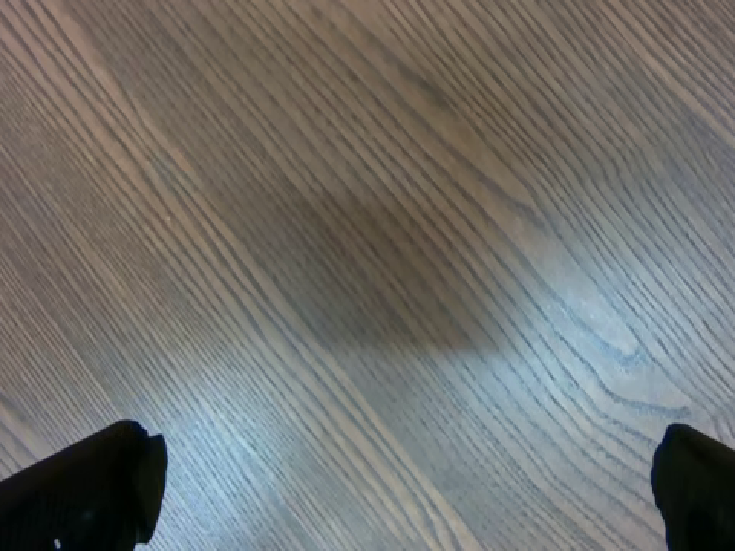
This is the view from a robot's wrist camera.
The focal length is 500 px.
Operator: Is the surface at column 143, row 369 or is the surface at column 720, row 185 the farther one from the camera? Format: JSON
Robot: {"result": "surface at column 143, row 369"}
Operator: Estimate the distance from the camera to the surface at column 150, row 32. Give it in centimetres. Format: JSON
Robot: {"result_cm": 25.8}
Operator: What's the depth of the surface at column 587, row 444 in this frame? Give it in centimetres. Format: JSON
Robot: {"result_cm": 23.8}
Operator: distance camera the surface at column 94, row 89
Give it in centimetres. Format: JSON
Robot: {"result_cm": 26.4}
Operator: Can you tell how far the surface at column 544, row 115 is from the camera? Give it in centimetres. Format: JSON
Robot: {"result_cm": 23.1}
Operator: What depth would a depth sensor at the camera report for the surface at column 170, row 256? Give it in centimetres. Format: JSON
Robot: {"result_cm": 26.4}
